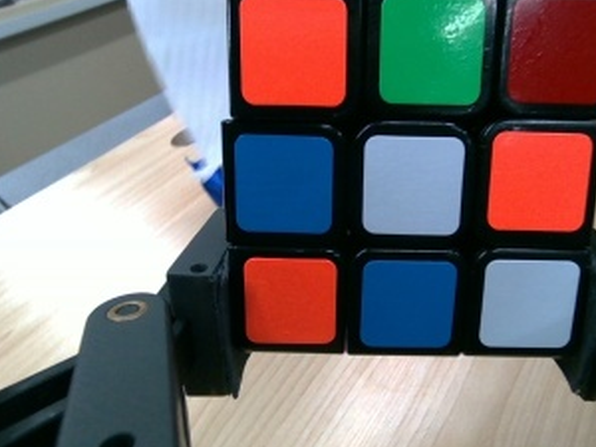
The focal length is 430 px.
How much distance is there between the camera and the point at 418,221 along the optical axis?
2.91 inches

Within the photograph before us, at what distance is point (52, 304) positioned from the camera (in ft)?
1.05

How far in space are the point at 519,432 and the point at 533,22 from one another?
0.17 meters

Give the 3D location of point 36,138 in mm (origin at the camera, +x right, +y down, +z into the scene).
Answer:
(-831, -274, 1460)

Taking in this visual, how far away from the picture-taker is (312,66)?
69 mm

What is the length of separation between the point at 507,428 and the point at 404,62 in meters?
0.17

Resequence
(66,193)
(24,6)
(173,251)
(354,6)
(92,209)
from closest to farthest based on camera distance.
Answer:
1. (354,6)
2. (173,251)
3. (92,209)
4. (66,193)
5. (24,6)

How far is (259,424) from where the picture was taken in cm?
20.7

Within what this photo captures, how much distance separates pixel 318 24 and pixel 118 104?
1.75 meters

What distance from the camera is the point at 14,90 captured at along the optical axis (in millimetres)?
1387

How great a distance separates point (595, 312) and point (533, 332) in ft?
0.04

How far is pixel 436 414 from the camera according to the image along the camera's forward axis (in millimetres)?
187

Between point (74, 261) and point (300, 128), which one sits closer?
point (300, 128)

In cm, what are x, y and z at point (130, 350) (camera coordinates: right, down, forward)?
(-2.4, 1.8, 6.5)

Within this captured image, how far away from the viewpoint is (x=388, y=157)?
7.1 centimetres

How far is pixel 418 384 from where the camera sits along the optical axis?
0.655ft

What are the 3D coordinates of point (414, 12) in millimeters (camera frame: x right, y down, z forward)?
(18, -33, 65)

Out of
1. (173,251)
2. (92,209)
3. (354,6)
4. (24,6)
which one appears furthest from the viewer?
(24,6)

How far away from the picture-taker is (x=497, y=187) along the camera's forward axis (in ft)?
0.23

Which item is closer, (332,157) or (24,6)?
(332,157)

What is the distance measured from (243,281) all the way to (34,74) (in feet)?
5.34

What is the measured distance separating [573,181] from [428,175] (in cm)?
2.4
